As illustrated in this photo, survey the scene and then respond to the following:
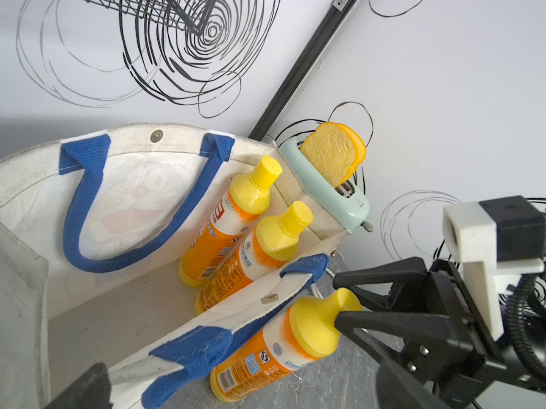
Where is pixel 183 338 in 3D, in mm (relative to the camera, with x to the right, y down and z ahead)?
(-57, 79, 172)

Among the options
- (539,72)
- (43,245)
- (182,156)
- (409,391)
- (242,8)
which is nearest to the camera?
(409,391)

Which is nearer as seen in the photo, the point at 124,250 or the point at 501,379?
the point at 501,379

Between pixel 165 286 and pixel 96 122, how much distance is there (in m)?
0.294

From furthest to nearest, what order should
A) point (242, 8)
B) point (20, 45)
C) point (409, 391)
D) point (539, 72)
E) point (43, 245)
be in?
point (539, 72), point (242, 8), point (20, 45), point (43, 245), point (409, 391)

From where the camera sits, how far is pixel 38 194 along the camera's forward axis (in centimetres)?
18.5

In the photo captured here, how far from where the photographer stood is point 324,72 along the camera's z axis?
2.449ft

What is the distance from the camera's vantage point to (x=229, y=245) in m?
0.373

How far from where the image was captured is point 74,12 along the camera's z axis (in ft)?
1.113

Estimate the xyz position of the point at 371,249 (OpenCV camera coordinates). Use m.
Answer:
(0.248, 0.110, 0.771)

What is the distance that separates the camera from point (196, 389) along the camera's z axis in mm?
355

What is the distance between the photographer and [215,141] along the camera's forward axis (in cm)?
30.5

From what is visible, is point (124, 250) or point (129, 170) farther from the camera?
point (124, 250)

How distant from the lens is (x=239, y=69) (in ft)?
2.059

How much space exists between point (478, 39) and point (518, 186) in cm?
27.1

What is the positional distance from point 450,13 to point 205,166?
586mm

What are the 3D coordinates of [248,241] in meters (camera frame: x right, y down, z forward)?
(-0.030, 0.041, 0.327)

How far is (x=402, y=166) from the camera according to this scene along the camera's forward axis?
0.694 metres

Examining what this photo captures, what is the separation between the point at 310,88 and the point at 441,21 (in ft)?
0.951

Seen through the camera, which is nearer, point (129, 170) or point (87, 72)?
point (129, 170)

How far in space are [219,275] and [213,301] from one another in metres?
0.038

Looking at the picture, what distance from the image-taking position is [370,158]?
729 mm

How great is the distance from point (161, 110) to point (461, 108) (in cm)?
59.9
